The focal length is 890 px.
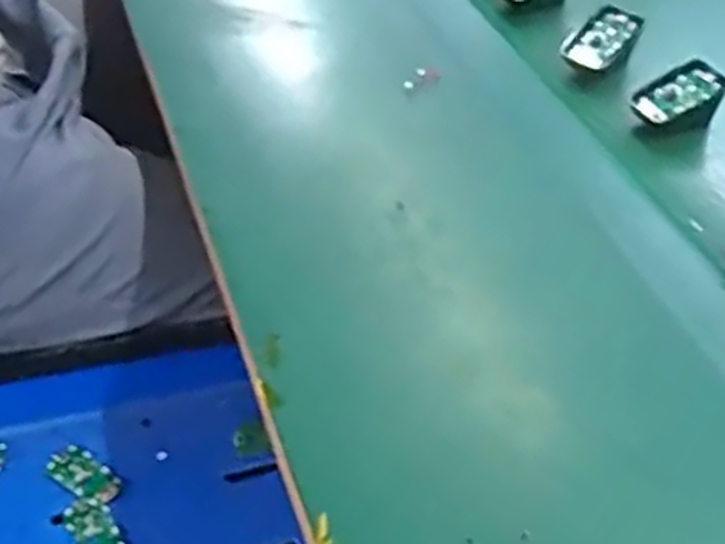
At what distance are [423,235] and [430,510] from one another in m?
0.21

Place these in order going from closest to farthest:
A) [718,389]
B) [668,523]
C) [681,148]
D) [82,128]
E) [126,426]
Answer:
[668,523]
[718,389]
[681,148]
[126,426]
[82,128]

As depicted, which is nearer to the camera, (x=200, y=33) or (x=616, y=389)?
(x=616, y=389)

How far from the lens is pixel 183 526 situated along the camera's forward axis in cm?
69.7

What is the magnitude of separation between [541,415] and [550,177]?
0.705ft

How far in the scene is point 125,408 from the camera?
754 millimetres

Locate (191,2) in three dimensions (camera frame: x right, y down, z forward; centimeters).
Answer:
(-15.3, -24.2, 80.7)

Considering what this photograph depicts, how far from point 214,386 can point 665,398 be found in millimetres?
393

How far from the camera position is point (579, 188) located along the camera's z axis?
2.086 ft

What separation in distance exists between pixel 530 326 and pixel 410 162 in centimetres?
17.0

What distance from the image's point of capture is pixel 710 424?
0.48 meters

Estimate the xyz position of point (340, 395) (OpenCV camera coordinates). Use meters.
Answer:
(-0.012, 0.069, 0.496)

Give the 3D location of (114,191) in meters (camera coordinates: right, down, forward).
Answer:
(-0.196, -0.064, 0.714)

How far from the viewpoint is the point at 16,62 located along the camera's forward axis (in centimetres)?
88.0

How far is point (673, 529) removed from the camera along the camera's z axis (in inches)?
17.25

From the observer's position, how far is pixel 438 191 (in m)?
0.63

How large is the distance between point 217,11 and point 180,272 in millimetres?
247

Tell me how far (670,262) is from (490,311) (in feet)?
0.43

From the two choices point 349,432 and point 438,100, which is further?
point 438,100

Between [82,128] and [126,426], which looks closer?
[126,426]

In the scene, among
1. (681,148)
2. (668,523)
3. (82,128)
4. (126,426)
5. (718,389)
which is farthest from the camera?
(82,128)

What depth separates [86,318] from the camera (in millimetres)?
716

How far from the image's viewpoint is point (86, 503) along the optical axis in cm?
71.2
